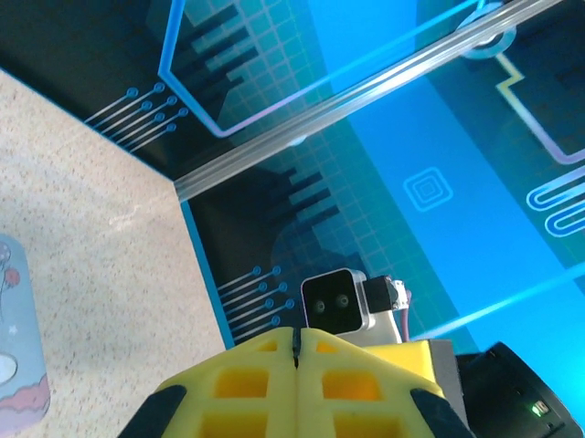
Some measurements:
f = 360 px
> Which is nearer to us in this shot, the point at <518, 351> or the point at <517, 15>?
point at <518, 351>
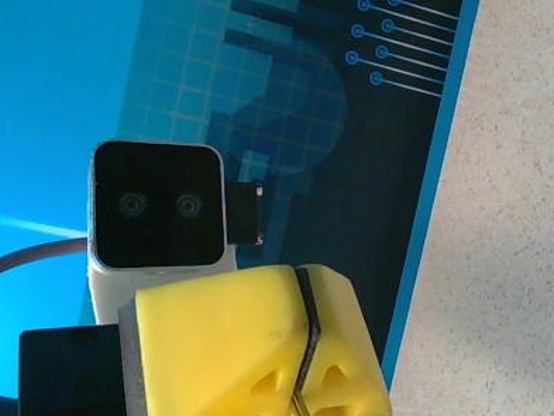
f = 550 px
> Which is nearer to us in this shot, the point at <399, 82> or the point at <474, 404>?
point at <474, 404>
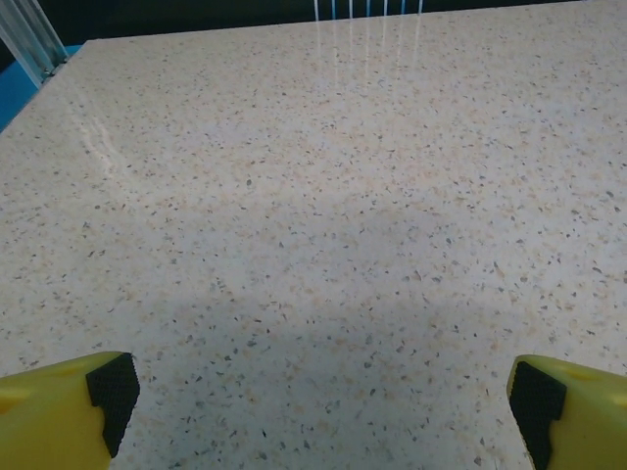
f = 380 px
> Which is nearer to us in this shot, the point at <389, 341> or the point at <466, 214>?
point at <389, 341>
